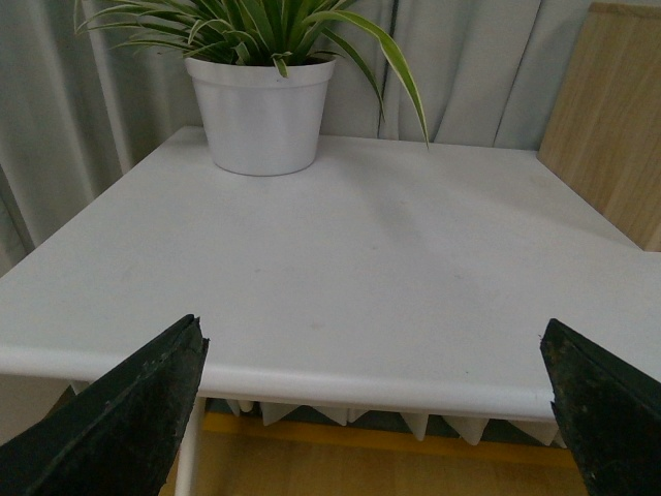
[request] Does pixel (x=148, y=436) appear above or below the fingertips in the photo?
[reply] below
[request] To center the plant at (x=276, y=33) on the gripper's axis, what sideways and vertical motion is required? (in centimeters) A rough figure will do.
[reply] left by 6; up by 5
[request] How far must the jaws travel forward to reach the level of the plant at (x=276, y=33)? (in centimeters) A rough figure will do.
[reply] 40
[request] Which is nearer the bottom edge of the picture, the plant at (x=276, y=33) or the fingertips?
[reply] the fingertips
